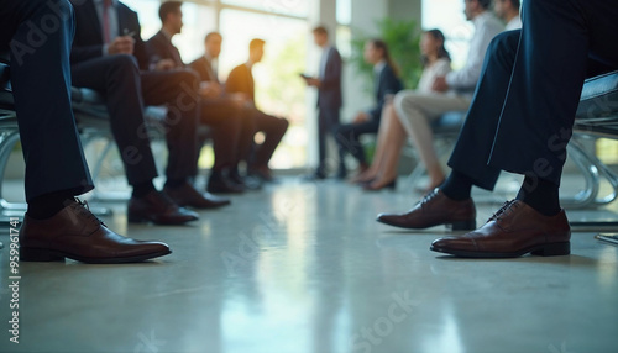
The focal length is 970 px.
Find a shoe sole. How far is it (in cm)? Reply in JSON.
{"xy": [92, 261], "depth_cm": 185.6}
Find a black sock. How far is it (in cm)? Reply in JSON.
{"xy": [540, 195], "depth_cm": 191.1}
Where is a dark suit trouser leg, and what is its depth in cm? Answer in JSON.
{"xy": [486, 112], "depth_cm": 219.9}
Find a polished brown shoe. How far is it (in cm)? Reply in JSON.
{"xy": [80, 240], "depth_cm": 184.4}
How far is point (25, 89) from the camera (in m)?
1.823
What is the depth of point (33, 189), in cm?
179.5
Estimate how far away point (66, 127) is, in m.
1.824
